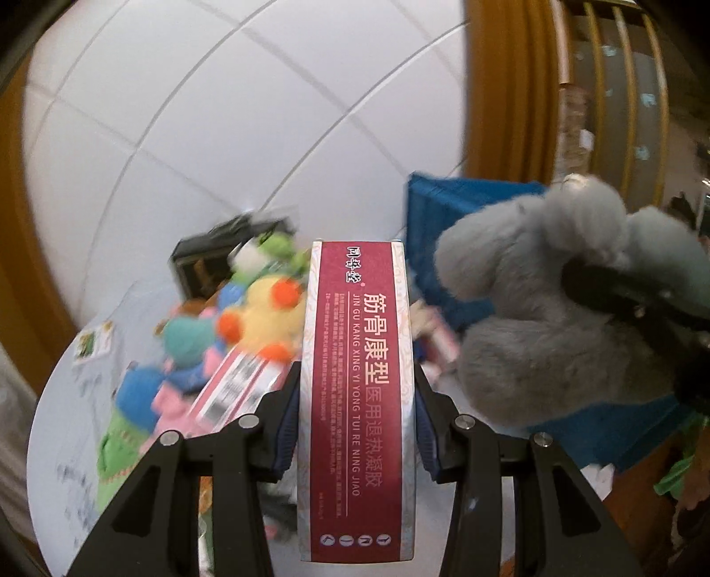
Operator: Of the two, the surface at [265, 387] and the surface at [188, 120], which is closest to the camera?
Robot: The surface at [265, 387]
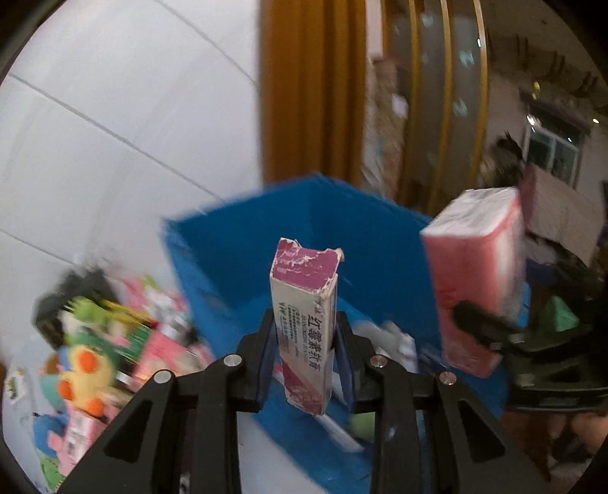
Operator: Of the two, the surface at [219, 240] and the surface at [348, 422], which is closest to the camera?
Robot: The surface at [348, 422]
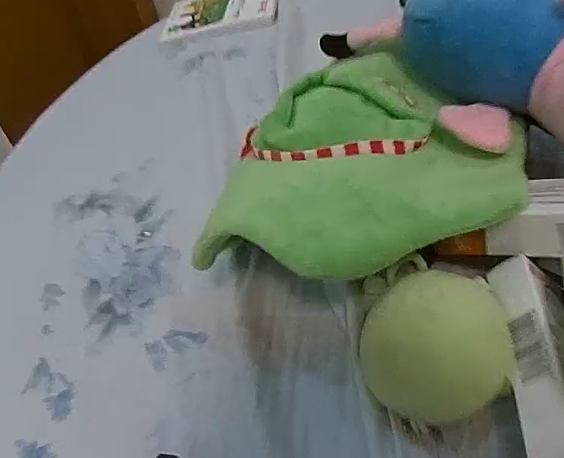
Operator: Of the two, the surface at [398, 65] and the surface at [326, 370], which is closest to the camera?
Robot: The surface at [326, 370]
